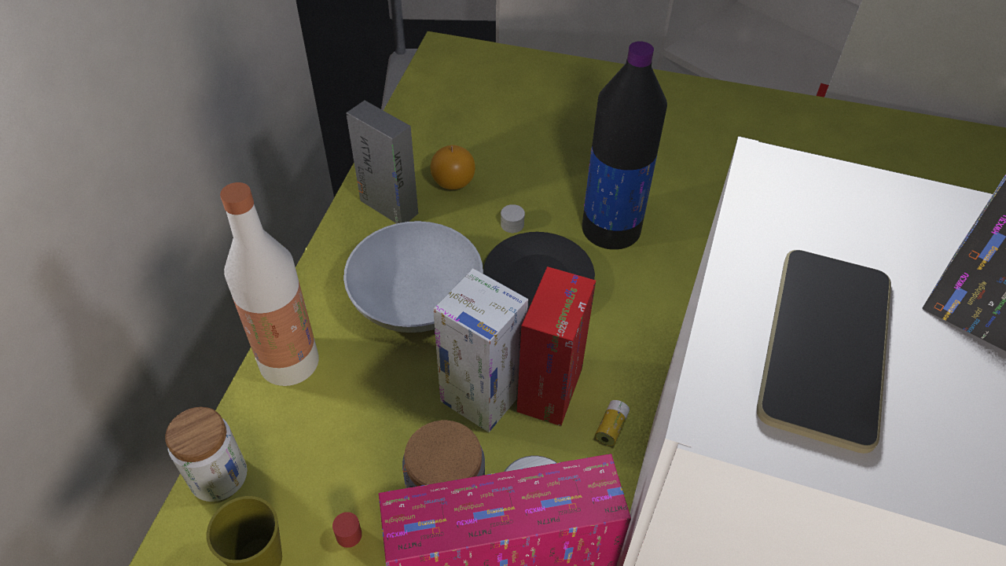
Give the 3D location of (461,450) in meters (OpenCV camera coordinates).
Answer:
(-0.042, 0.170, 0.847)

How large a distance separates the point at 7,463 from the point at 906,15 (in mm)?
1483

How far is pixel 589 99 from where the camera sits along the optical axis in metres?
1.434

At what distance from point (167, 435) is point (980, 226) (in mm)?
774

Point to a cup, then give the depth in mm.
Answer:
(245, 533), 908 mm

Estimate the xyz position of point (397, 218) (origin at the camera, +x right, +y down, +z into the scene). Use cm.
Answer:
(-15.5, -9.5, 122.7)

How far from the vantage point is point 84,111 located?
1.083 m

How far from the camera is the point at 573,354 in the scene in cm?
92.9

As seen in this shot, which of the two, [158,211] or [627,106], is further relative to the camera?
[158,211]

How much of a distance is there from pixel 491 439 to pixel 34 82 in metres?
0.689

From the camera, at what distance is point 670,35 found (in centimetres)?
195.1

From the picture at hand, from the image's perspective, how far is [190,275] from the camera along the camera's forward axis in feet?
4.680

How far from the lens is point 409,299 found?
114.2cm

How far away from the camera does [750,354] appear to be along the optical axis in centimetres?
55.1

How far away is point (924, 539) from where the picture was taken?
492 mm

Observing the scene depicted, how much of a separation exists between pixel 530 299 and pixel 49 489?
2.380 feet

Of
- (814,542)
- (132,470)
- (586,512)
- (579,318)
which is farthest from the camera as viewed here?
(132,470)

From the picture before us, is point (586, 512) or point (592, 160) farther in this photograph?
point (592, 160)
